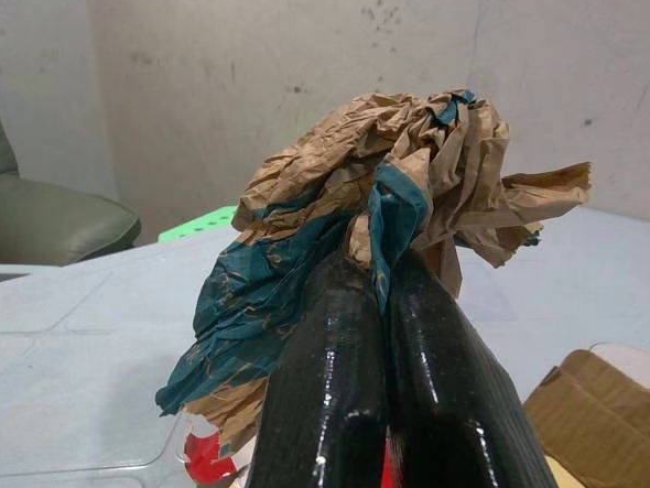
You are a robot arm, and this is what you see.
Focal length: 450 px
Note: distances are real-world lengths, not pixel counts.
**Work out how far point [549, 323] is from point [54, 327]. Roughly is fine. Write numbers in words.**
Three hundred fifty-four millimetres.

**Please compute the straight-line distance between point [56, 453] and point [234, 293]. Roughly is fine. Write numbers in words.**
One hundred sixty millimetres.

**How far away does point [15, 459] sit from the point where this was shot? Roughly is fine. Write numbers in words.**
Two hundred five millimetres.

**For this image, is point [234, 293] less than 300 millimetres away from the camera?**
Yes.

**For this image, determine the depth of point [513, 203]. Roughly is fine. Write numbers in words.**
One hundred nine millimetres.

